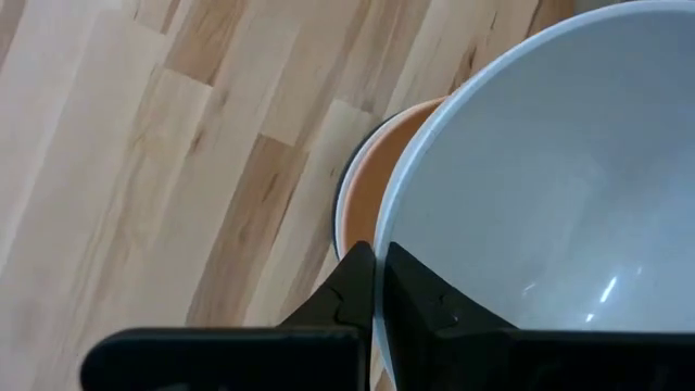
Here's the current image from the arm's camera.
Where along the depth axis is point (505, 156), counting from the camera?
About 0.117 m
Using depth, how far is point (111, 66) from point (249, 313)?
About 0.217 m
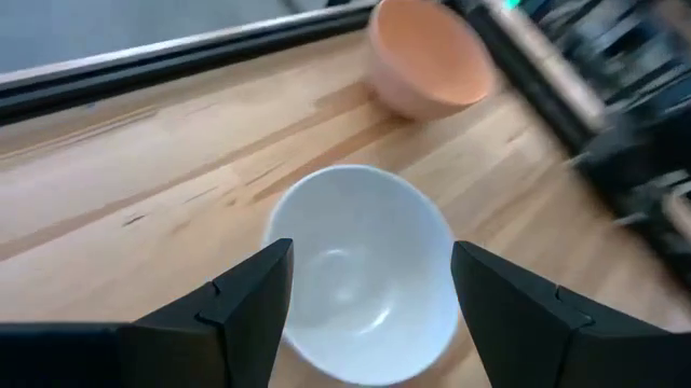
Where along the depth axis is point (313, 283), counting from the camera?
About 0.296 m
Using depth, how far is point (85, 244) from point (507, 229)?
About 0.409 m
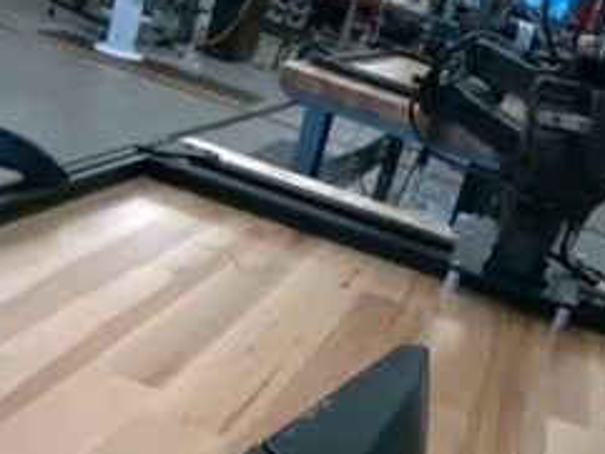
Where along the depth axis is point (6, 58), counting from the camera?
About 4.872 m
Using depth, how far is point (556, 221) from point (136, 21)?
About 5.230 m
